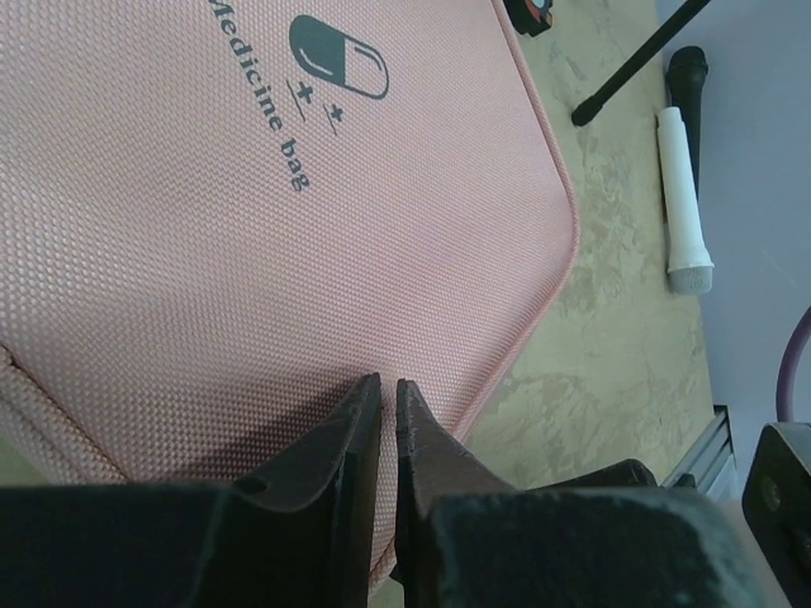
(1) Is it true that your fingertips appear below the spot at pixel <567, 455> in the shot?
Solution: No.
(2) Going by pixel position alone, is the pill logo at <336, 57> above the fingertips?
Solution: Yes.
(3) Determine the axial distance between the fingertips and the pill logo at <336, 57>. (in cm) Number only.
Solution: 7.4
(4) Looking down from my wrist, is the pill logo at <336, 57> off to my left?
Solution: Yes.
